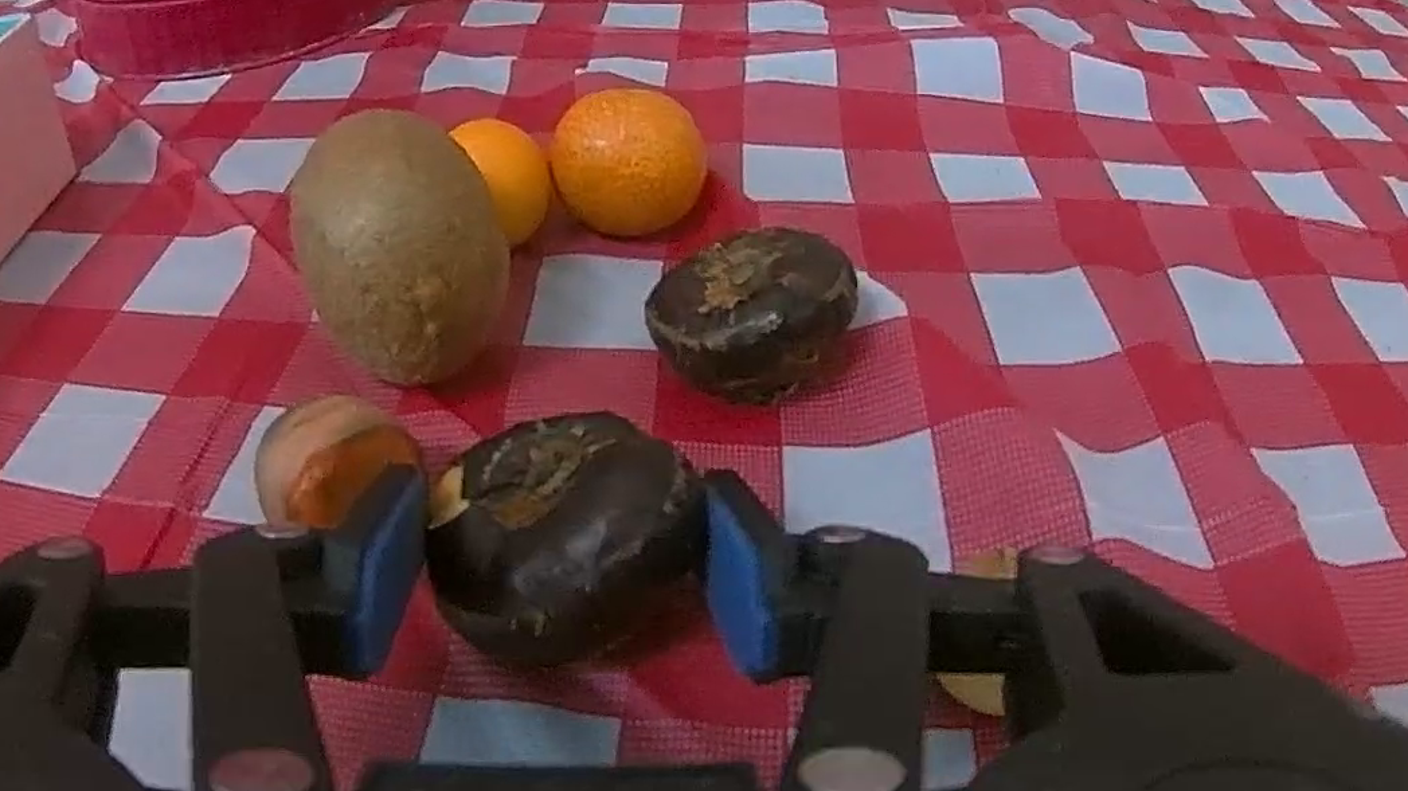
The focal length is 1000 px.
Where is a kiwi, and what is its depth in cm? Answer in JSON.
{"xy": [402, 254], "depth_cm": 18.9}
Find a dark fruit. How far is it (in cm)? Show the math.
Pixel: (754, 314)
Endpoints: (669, 362), (853, 267)
Apparent size = sqrt((853 - 669)**2 + (362 - 267)**2) = 207 px
True size ~ 4.2 cm
Distance = focal length * true size / apparent size = 1000 * 4.2 / 207 = 20.3 cm
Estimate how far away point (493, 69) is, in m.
0.350
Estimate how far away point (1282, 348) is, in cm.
19.7
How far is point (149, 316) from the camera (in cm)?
24.0
